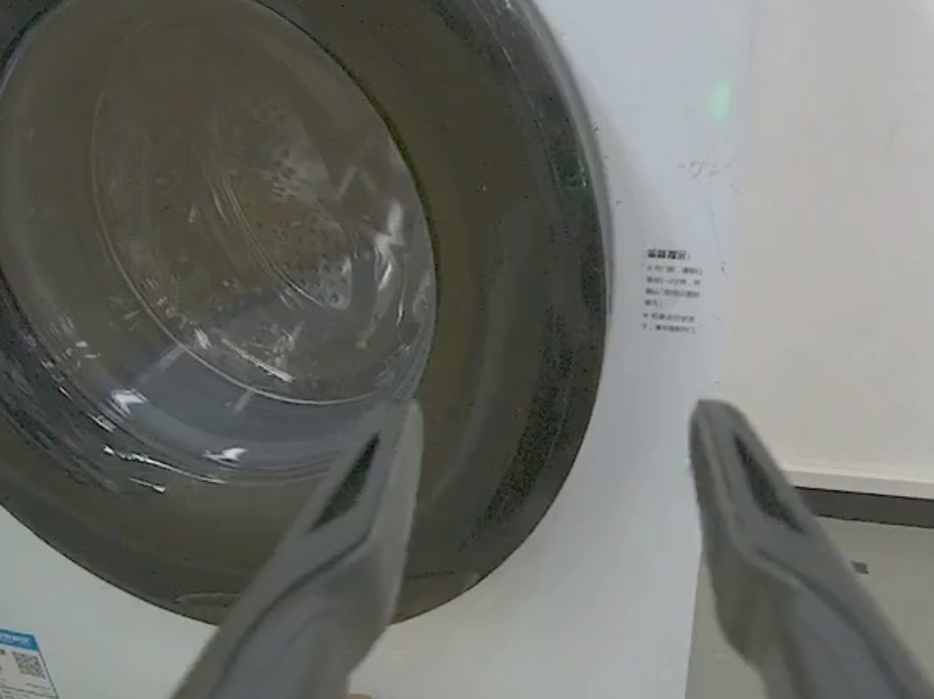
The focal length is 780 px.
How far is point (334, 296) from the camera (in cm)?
51.8
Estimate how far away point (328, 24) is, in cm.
36.4
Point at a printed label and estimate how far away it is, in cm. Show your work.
Pixel: (668, 264)
Edge pixels: (671, 332), (675, 250)
Span in the image = √((675 - 671)² + (332 - 250)²) = 82 px
Physical span ≈ 4.5 cm
Distance from the camera = focal length × physical span / span in the image = 780 × 4.5 / 82 = 42.8 cm
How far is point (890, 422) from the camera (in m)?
0.946
